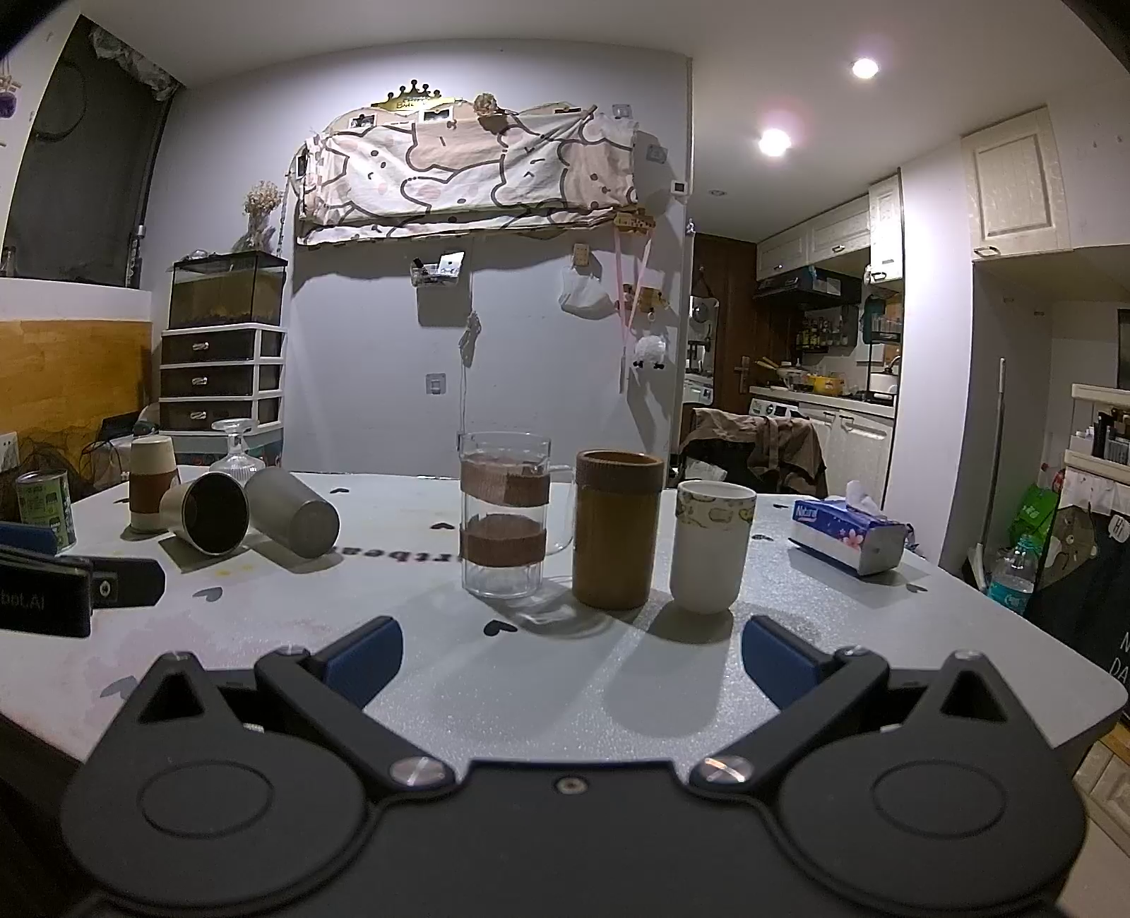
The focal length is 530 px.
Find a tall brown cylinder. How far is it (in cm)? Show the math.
Pixel: (618, 486)
Edges: (575, 526), (656, 535)
Size in pixels = sqrt((656 - 575)^2 + (535 - 526)^2) = 81 px
True size ≈ 6.4 cm
Distance = focal length * true size / size in pixels = 530 * 6.4 / 81 = 41.9 cm
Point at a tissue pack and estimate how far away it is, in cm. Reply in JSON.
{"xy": [849, 537], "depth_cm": 49.5}
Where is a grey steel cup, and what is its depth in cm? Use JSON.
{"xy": [288, 511], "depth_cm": 43.5}
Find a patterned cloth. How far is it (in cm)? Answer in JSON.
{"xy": [543, 167], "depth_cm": 120.8}
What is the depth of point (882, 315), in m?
2.400
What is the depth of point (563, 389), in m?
1.382
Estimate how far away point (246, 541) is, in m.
0.475
